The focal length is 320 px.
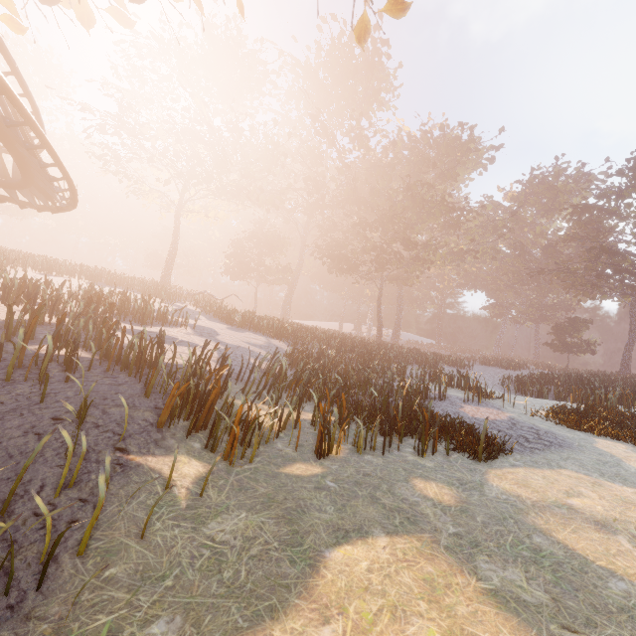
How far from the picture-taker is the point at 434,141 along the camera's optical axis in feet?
147

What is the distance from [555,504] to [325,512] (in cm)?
432

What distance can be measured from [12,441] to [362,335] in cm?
6801

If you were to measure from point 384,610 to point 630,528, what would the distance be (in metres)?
4.88

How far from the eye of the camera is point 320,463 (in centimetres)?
645

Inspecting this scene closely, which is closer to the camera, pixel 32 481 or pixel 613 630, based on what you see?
pixel 613 630

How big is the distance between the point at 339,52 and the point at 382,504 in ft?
174

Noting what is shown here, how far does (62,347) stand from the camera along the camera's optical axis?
8.16 metres

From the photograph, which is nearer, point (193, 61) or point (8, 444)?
point (8, 444)

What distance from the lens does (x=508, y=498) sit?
19.1 ft

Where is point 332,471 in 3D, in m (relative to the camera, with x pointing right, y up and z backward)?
(0.28, -2.98, -6.18)

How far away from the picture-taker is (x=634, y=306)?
123 ft

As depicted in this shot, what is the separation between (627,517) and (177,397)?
837 centimetres

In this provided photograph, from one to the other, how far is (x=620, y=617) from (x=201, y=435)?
20.7 ft

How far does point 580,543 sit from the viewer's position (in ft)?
15.3

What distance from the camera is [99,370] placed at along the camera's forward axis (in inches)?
294

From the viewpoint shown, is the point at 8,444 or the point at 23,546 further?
the point at 8,444

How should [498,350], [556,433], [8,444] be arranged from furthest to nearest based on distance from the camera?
[498,350] → [556,433] → [8,444]

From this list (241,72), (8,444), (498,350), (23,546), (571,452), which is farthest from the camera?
(498,350)

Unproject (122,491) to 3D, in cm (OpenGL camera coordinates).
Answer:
(-256, -227, -417)

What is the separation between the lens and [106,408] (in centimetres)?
588

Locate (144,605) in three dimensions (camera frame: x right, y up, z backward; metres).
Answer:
(-1.54, -2.56, -2.83)

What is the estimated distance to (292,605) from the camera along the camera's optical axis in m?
3.12
